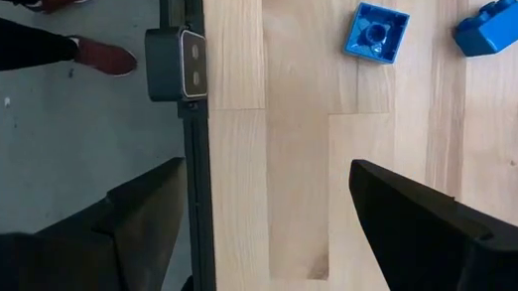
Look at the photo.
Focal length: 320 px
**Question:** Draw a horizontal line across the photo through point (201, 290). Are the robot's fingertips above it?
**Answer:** Yes.

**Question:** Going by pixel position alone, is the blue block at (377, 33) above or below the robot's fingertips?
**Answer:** The blue block at (377, 33) appears above the robot's fingertips in the photo.

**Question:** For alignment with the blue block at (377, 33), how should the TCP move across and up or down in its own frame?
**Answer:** You'd go 0.076 m right and 0.031 m up.

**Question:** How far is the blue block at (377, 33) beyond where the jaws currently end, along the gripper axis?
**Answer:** Approximately 0.119 m.

